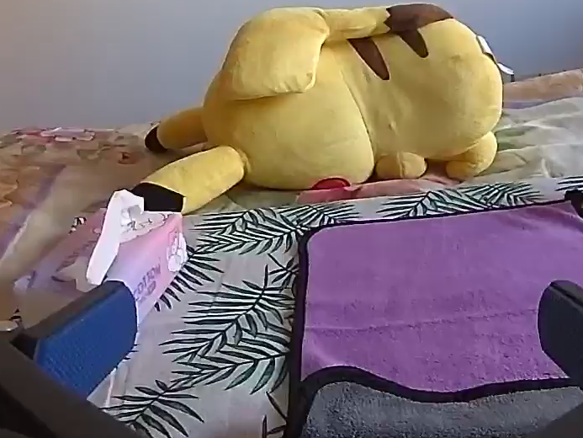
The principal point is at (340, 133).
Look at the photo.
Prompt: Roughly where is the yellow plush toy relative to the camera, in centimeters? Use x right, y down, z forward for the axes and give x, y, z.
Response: [1.4, -5.5, 78.0]

